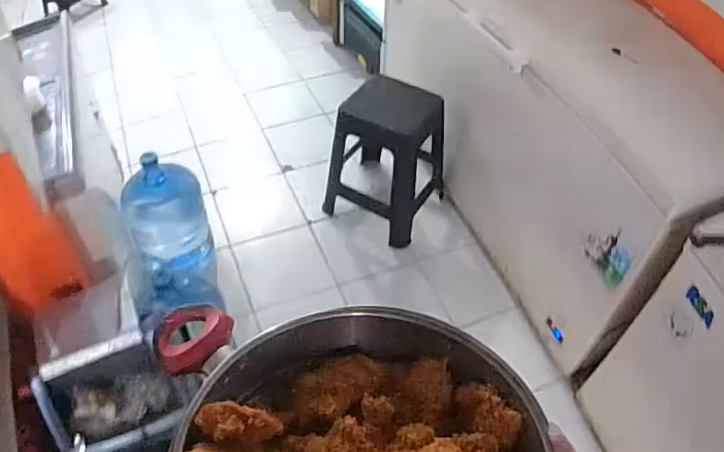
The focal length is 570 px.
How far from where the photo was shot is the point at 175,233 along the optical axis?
68.84 inches

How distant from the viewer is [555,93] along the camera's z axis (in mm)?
1436

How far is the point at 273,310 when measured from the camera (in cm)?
180.5

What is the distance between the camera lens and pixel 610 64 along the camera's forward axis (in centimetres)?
148.6

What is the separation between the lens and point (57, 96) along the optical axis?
130.3 centimetres

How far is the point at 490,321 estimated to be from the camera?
73.55 inches

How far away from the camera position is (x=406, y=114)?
1.873 m

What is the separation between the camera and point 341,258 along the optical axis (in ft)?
6.775

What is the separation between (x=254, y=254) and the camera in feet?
6.700

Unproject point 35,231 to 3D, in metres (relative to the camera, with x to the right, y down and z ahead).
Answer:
(-0.685, 0.002, 1.054)
